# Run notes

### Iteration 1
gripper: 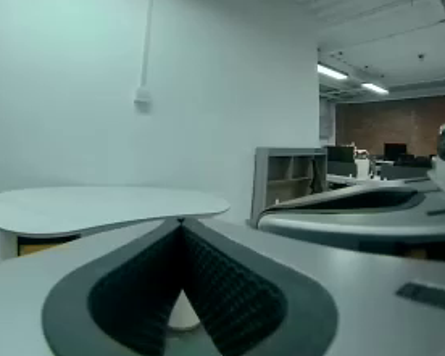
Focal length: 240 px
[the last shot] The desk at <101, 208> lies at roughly 100.6 cm from the camera.

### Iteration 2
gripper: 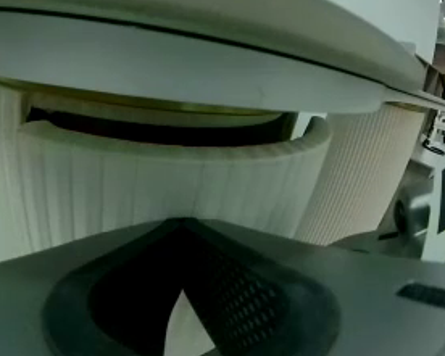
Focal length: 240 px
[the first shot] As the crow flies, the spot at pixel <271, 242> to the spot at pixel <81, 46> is 148.4 cm.
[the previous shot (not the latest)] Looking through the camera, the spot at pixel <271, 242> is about 9.9 cm away.
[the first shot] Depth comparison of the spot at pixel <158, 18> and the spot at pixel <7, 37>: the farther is the spot at pixel <158, 18>.
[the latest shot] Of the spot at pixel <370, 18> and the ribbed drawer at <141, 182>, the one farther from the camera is the spot at pixel <370, 18>.
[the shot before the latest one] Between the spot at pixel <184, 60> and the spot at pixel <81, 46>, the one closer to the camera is the spot at pixel <81, 46>.
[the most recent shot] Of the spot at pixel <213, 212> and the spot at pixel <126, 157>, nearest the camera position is the spot at pixel <126, 157>.
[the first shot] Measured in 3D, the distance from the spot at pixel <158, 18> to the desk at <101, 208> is 123.1 cm.
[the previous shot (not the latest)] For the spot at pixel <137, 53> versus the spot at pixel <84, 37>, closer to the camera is the spot at pixel <84, 37>.
